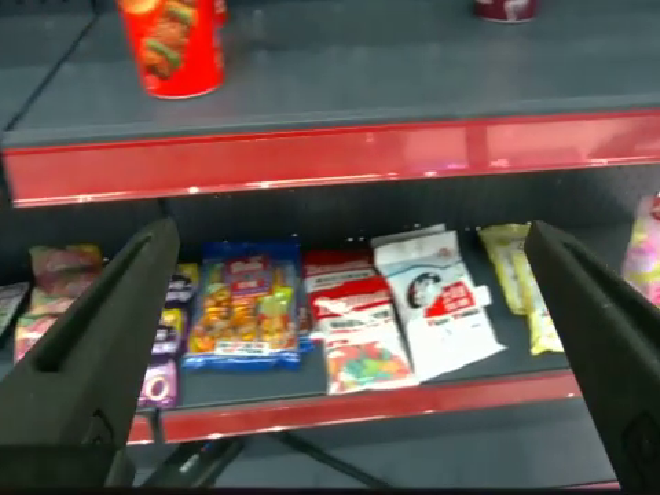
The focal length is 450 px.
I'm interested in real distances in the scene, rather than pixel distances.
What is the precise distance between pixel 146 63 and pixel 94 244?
511 mm

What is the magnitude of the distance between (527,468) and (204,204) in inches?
33.10

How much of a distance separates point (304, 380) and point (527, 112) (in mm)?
447

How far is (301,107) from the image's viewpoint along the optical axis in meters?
0.338

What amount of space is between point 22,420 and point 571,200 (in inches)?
35.83

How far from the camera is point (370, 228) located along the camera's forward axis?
0.809 meters

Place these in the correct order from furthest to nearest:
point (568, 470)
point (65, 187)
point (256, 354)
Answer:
point (568, 470) > point (256, 354) > point (65, 187)

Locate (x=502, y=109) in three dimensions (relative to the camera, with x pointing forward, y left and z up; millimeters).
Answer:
(335, -125, 101)

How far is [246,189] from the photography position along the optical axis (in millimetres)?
327

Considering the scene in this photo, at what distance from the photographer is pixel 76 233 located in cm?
73.8

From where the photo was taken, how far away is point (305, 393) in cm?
61.5

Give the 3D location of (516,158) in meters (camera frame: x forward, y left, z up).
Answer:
(0.343, -0.139, 0.066)

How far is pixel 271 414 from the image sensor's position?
614 millimetres

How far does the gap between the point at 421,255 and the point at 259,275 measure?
26.1 cm

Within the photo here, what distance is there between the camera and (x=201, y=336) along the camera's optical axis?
63.9 centimetres

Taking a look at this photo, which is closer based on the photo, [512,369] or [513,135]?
[513,135]

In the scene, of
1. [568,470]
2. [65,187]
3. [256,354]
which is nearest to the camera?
[65,187]

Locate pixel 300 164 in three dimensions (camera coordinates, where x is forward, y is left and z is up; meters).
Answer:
(0.325, 0.023, 0.059)

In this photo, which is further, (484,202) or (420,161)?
(484,202)

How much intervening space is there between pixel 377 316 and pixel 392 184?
22.7 centimetres

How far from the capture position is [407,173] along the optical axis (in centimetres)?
34.1

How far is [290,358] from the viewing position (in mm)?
626

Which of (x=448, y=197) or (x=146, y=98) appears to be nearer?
(x=146, y=98)
